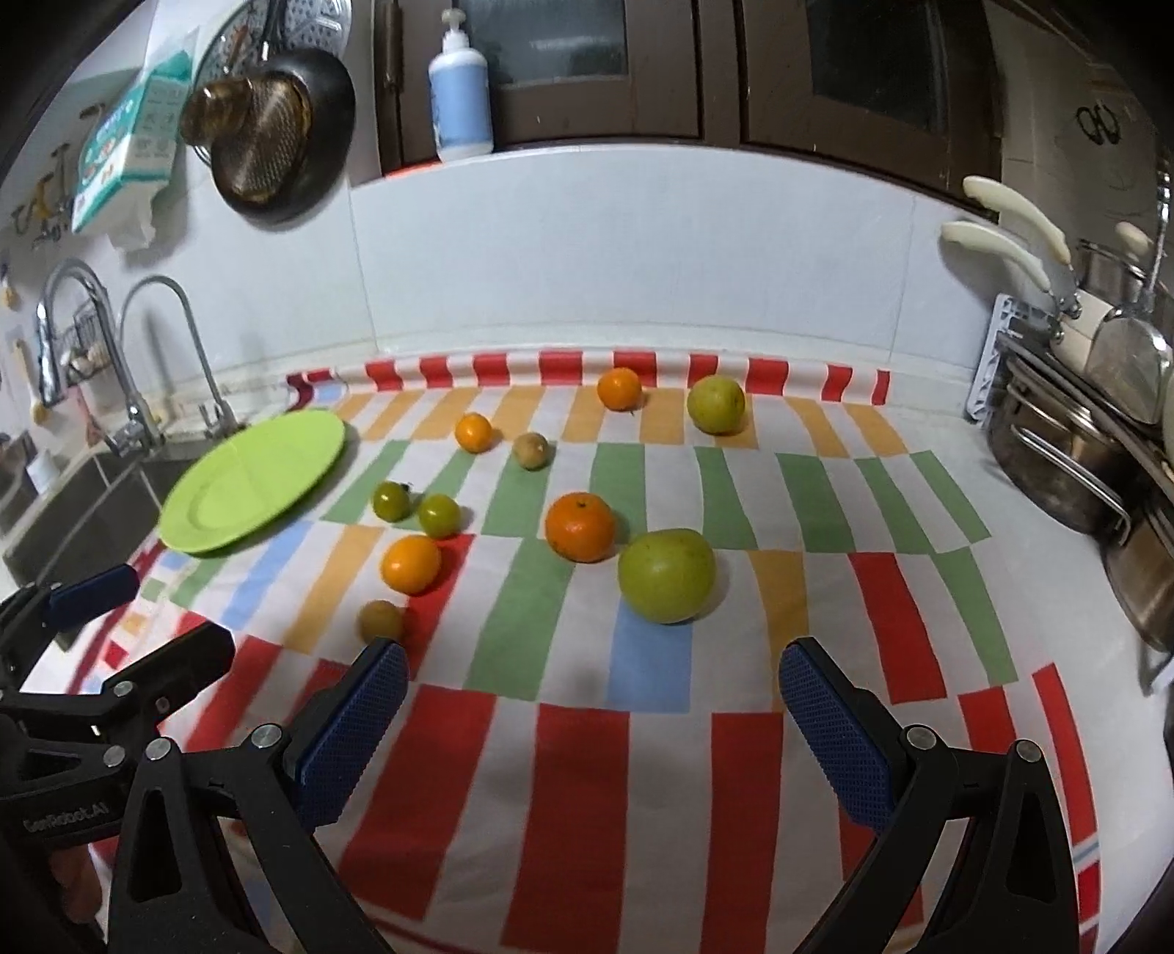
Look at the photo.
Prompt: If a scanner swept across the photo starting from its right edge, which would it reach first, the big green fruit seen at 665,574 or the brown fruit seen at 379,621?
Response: The big green fruit

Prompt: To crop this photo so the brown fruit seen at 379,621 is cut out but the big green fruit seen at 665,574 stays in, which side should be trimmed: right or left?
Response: Left

